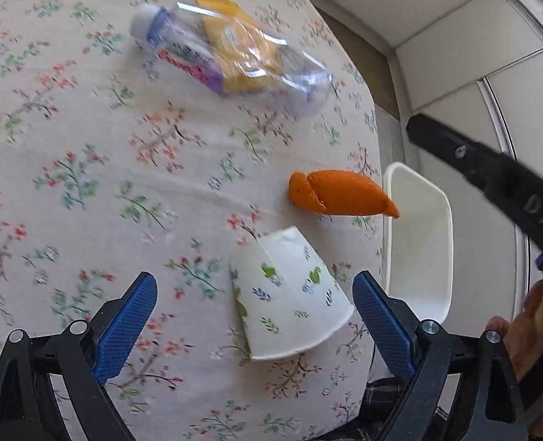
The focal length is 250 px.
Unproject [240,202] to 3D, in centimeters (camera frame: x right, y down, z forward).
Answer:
(-2.4, -1.4, 19.0)

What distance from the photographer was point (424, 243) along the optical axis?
0.422 metres

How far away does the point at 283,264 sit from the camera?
16.2cm

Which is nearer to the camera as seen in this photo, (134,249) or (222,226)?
(134,249)

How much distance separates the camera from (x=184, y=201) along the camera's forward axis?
16.9 centimetres

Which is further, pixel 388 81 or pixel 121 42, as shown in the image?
pixel 388 81

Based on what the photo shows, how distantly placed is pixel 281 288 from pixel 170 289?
2.89 inches

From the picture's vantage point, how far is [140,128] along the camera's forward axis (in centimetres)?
15.8

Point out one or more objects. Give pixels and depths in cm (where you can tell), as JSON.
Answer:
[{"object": "crushed clear bottle", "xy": [231, 61]}, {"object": "yellow wrapper", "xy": [244, 45], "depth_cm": 18.6}, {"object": "floral cloth", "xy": [50, 168], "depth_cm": 12.1}, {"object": "white bin", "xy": [418, 242], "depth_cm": 43.2}, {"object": "orange peel", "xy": [340, 197], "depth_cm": 19.1}, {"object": "paper cup", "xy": [287, 301], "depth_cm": 15.7}]

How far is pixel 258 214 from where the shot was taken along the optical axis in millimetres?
196

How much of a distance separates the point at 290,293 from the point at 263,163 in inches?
4.18

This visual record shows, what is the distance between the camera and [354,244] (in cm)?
24.2

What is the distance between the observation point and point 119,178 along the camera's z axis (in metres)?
0.147

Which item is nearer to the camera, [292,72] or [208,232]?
[208,232]

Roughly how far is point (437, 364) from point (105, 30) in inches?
11.99

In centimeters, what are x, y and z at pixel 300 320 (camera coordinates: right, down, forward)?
(1.9, 6.5, 15.6)

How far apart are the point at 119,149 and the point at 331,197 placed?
0.525 feet

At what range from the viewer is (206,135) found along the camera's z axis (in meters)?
0.183
